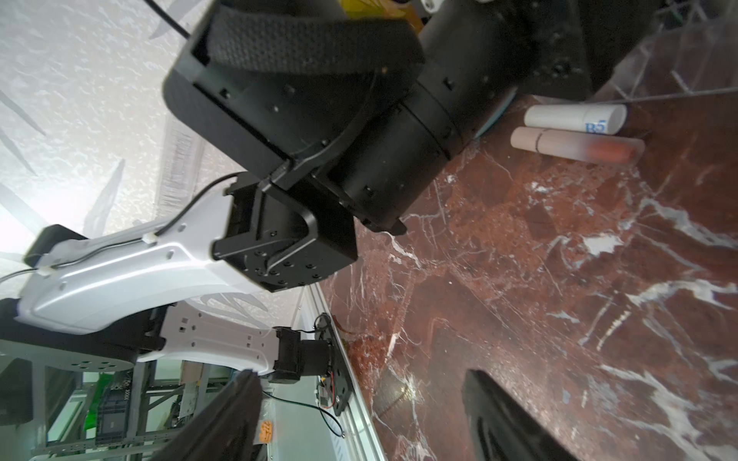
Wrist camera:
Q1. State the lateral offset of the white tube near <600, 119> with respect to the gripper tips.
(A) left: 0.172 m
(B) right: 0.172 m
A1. (B)

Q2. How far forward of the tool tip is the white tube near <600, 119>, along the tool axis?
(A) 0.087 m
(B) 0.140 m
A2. (B)

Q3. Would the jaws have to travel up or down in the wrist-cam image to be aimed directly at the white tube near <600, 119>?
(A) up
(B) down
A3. (A)

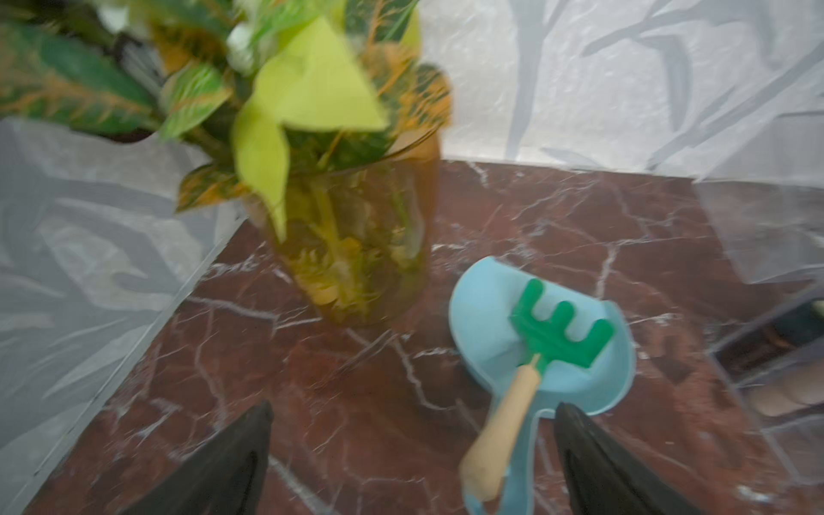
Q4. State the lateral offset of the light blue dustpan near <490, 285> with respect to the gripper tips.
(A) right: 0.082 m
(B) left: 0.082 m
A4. (A)

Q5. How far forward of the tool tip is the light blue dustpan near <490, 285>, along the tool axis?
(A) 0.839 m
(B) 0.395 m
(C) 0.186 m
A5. (C)

